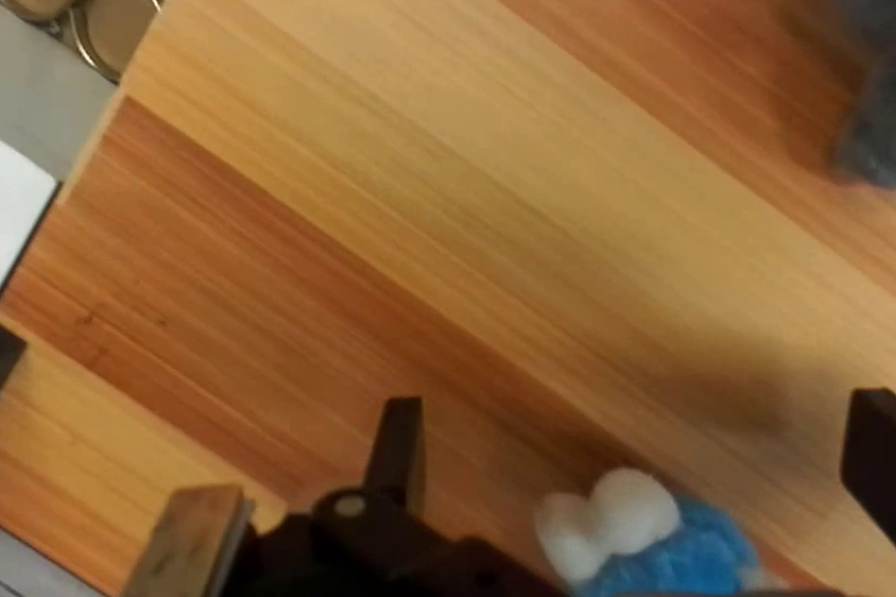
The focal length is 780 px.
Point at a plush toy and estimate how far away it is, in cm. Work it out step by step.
Location: (635, 543)
Opposite edges: (539, 541), (737, 527)
Size in pixels = sqrt((737 - 539)^2 + (541 - 527)^2) = 198 px
Physical size ≈ 4.4 cm
Depth = focal length * physical size / size in pixels = 780 * 4.4 / 198 = 17.3 cm
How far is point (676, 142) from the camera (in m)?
0.164
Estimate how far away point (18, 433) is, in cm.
19.0
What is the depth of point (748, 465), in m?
0.179
